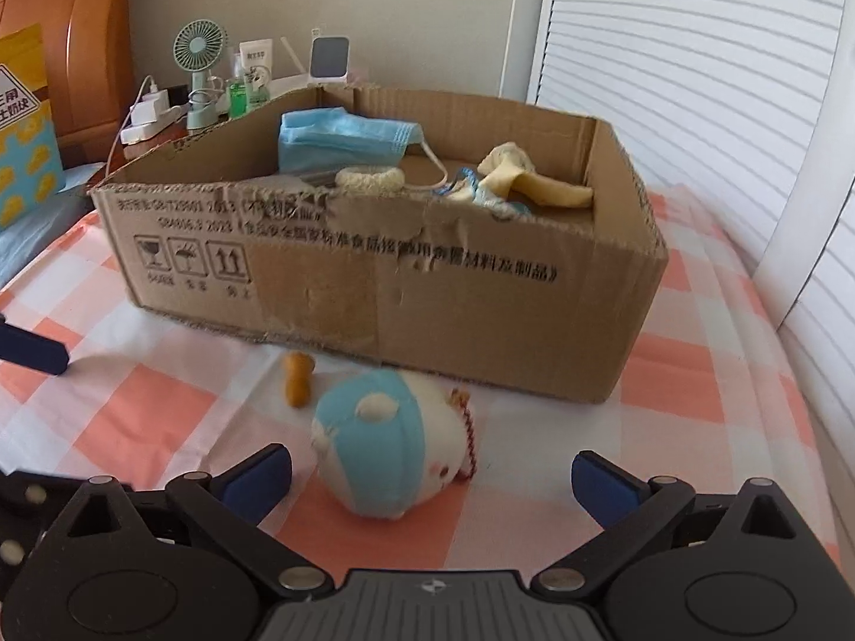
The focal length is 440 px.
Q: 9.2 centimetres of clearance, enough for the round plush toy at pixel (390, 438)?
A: Yes
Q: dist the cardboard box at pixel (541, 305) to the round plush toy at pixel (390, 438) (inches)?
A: Approximately 2.7 inches
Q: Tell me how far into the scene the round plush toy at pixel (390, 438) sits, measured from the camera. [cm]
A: Approximately 11.9 centimetres
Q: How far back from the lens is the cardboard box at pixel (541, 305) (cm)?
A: Approximately 14.7 centimetres
